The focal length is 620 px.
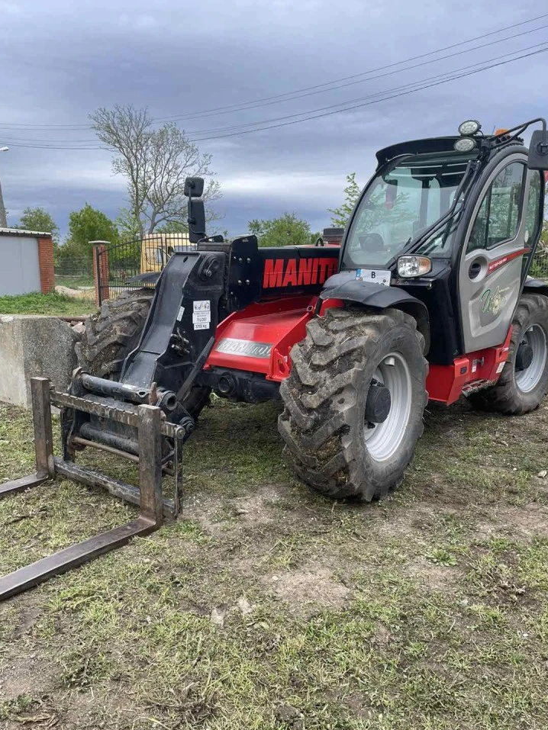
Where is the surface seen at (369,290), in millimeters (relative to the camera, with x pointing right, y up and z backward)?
(595, 468, -3916)

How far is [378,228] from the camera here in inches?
193

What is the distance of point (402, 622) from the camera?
109 inches

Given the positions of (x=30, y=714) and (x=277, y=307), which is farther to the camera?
(x=277, y=307)

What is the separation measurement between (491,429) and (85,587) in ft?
13.2

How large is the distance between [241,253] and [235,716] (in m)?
3.04

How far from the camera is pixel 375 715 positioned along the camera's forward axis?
2.23 m

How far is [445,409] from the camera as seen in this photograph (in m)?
6.36

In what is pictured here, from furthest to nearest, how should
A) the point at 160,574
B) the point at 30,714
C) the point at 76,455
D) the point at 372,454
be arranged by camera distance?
the point at 76,455, the point at 372,454, the point at 160,574, the point at 30,714

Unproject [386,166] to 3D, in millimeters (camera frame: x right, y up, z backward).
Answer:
(911, 1604, -5085)

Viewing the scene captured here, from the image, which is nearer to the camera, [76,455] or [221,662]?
[221,662]

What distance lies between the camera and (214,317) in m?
4.42

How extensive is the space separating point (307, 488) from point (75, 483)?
5.09ft

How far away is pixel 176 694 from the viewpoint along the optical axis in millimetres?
2312

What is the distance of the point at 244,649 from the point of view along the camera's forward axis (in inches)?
101

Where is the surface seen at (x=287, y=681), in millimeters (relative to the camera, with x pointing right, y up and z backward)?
(52, -1221, -2374)

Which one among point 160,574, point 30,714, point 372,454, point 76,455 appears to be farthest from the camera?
point 76,455

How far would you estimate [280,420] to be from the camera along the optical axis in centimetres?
365

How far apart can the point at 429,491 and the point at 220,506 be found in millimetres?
1436

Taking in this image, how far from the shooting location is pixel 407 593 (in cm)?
297

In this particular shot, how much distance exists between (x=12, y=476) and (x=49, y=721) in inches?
100.0

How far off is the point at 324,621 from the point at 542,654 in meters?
0.91
